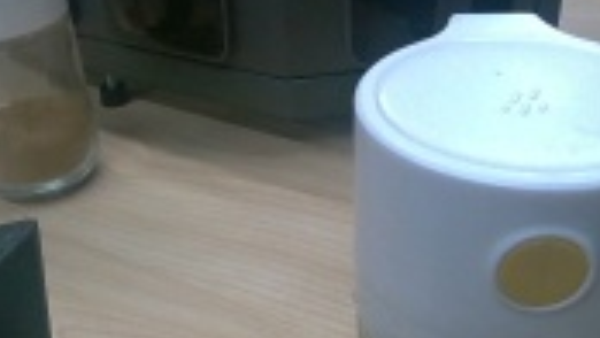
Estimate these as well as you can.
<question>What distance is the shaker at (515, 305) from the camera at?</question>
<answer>12.7 cm</answer>
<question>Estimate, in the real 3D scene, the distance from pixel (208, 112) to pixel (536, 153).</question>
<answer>33.7 cm</answer>
